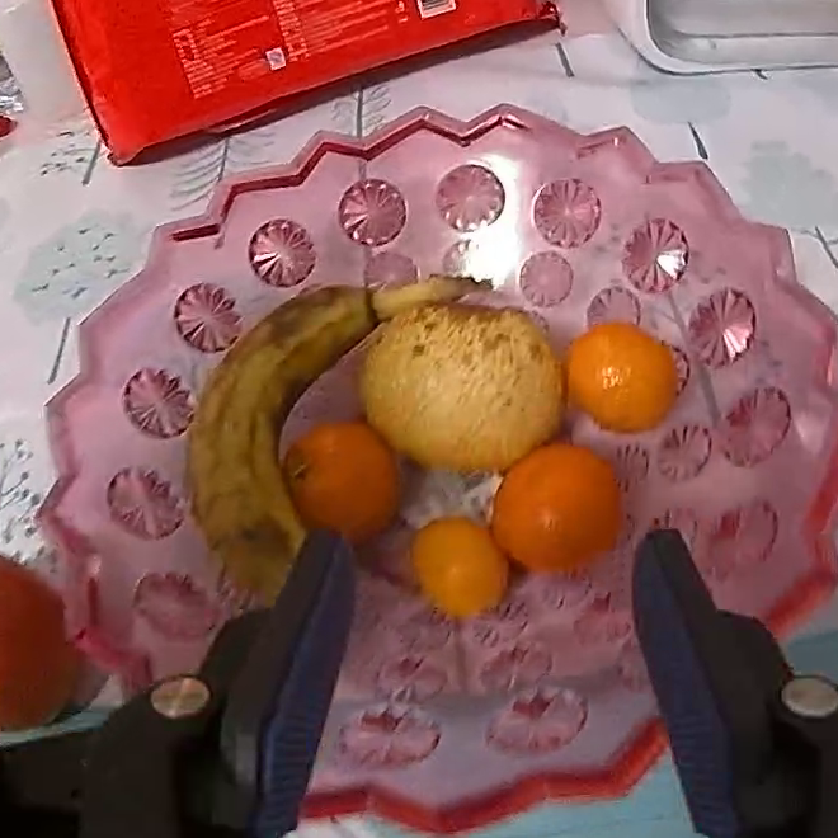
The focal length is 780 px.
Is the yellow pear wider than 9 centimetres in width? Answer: no
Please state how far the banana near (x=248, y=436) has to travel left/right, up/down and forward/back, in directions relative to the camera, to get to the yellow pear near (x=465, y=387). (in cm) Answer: right 7.6, up 1.8 and back 0.4
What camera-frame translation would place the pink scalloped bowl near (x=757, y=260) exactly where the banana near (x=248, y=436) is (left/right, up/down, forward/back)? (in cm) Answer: left 18.3, down 6.3 and back 1.6
